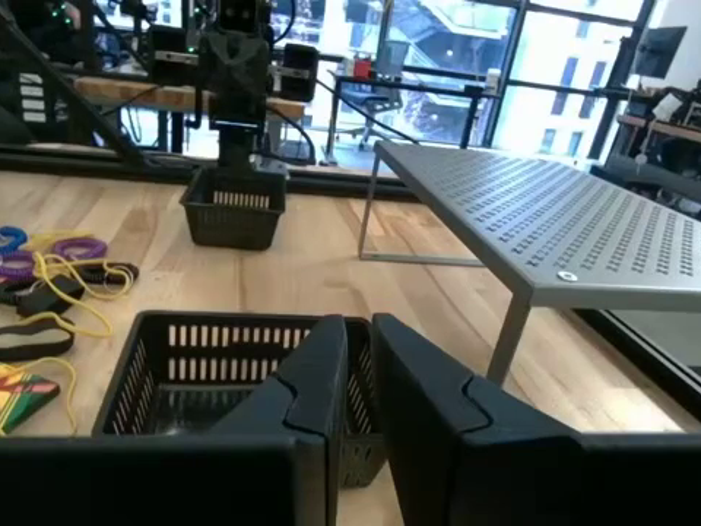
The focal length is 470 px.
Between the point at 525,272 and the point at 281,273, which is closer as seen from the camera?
the point at 525,272

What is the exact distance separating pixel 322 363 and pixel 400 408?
18mm

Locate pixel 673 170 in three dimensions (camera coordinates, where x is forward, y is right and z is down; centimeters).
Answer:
(324.3, 212.6, -61.1)

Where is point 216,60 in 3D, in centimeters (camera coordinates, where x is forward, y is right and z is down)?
(47.9, -13.7, -20.7)

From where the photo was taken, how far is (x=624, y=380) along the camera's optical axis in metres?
0.415

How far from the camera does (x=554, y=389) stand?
0.387 m

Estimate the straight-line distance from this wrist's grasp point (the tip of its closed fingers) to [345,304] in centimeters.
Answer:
34.5

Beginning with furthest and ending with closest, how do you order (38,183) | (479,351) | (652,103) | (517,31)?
(517,31) → (652,103) → (38,183) → (479,351)

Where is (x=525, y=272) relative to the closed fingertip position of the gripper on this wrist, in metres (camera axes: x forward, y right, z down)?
(0.132, 0.082, -0.014)

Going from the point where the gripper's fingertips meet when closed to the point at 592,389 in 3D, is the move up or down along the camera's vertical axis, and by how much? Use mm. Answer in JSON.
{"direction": "down", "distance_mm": 84}

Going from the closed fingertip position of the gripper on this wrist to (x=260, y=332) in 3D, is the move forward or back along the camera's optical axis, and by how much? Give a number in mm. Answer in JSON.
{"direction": "forward", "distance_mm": 202}

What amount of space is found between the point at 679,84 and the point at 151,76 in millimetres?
4139

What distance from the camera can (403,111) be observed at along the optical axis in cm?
426.6

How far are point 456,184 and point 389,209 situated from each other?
13.79 inches

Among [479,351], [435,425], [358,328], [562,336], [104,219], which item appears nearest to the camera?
[435,425]

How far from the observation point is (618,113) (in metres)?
4.054

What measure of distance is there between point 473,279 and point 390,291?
11.4 cm

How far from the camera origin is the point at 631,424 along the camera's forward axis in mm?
364

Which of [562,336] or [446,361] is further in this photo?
[562,336]

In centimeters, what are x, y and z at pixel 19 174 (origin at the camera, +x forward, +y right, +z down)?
(63.4, -46.2, -12.3)

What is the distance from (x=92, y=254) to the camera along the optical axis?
0.453 m

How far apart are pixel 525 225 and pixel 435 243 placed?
0.321 m

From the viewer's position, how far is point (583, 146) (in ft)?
14.093

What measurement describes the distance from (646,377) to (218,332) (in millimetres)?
365

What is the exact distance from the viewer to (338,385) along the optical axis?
0.242 feet

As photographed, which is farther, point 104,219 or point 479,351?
point 104,219

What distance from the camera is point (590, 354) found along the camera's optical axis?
0.445 meters
